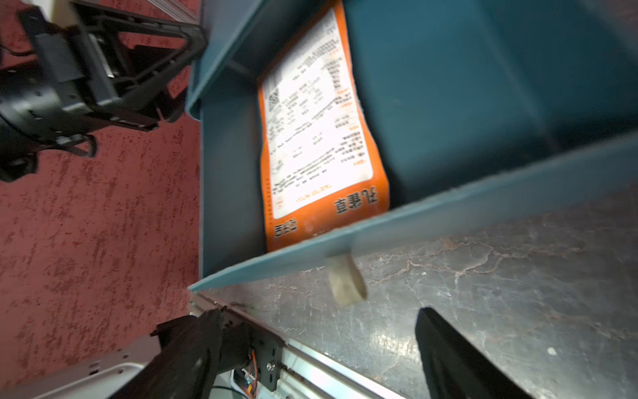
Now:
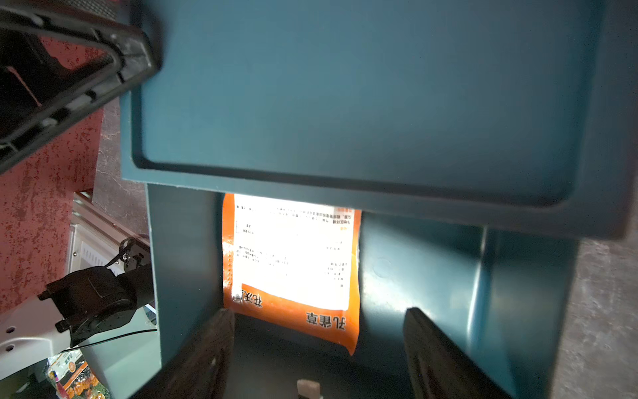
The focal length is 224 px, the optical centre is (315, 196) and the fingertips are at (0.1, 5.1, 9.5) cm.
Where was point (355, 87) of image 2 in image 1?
out of view
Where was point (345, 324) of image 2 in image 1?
[376, 193]
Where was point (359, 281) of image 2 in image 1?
[372, 133]
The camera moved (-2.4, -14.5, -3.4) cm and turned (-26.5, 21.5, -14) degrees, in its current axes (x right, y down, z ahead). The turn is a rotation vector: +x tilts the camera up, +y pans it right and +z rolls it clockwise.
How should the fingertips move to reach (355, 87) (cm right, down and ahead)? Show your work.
Match in image 1: out of view, so can't triangulate
Depth ≈ 7.6 cm
Right of the camera ≈ 1.4 cm
Down from the camera ≈ -3.4 cm
From the fingertips = (right, down, depth) - fingertips = (1.4, -3.4, 7.6) - (0.1, 5.1, 9.5) = (1.3, -8.5, -1.9) cm
Is that point where the fingertips would close? no
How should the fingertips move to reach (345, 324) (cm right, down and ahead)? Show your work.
Match in image 1: (376, 193)
Lens distortion: small
Without the rotation = (376, 193) rotated by (26.5, -21.5, 14) degrees = (304, 89)
Shift in y = 89 - 324 = -235 px
Pixels from centre = 89 - 196 = -107 px
Depth = (focal length * move down - pixels from centre * move ahead) / shift = (224 * (-14.5) - (-107) * (-3.4)) / (-235) = (-3248 - 363.8) / (-235) = -3611.8 / (-235) = 15.4 cm
Right of the camera ≈ 2.1 cm
Down from the camera ≈ 8.2 cm
From the fingertips = (right, down, depth) - fingertips = (2.1, 8.2, 15.4) - (0.1, 5.1, 9.5) = (2.0, 3.1, 5.9) cm
Is that point where the fingertips would close? no
